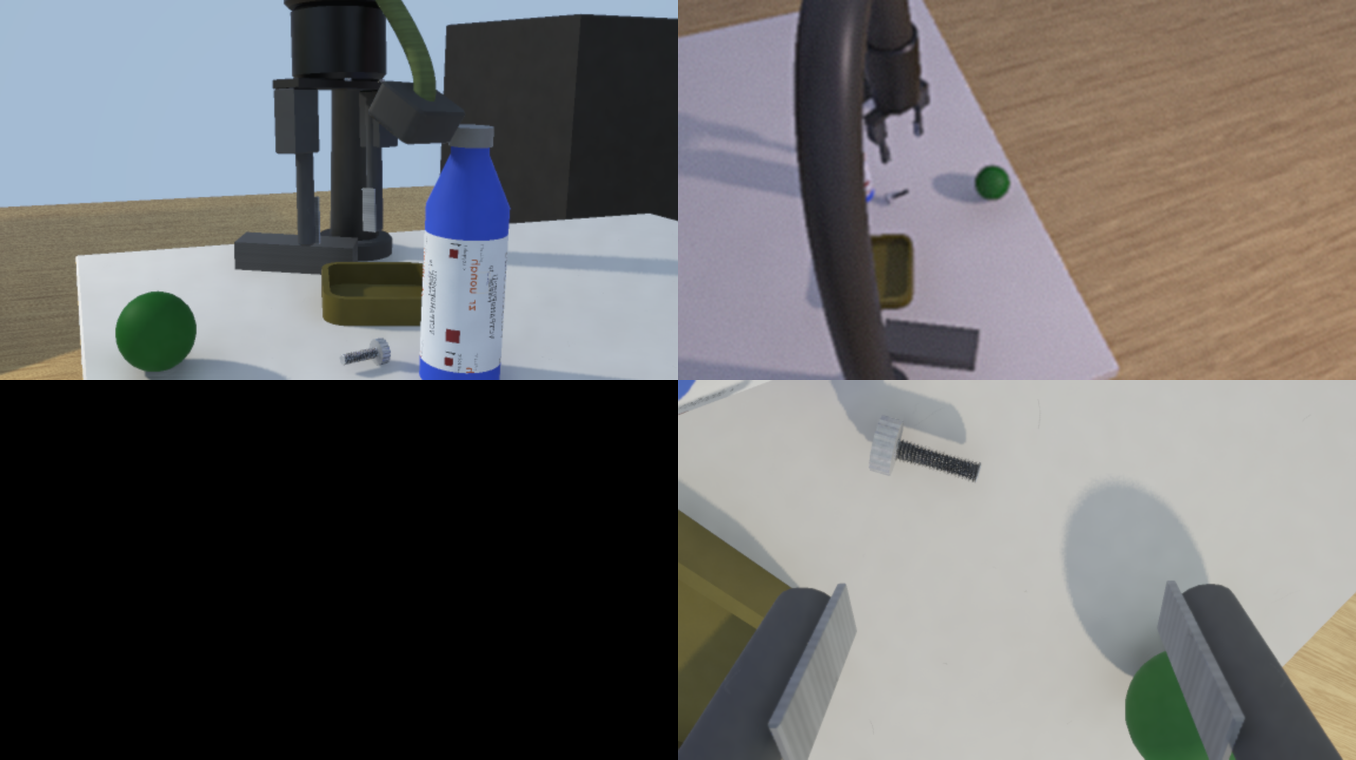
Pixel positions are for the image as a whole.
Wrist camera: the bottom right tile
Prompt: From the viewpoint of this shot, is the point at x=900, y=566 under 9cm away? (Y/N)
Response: N

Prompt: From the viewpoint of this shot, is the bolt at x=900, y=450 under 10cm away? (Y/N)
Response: N

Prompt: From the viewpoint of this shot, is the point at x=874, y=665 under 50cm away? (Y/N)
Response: Y

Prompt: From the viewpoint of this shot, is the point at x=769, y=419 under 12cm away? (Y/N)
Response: N

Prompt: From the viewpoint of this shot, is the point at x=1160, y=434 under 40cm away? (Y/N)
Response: Y

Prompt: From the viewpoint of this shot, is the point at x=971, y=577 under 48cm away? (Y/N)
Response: Y

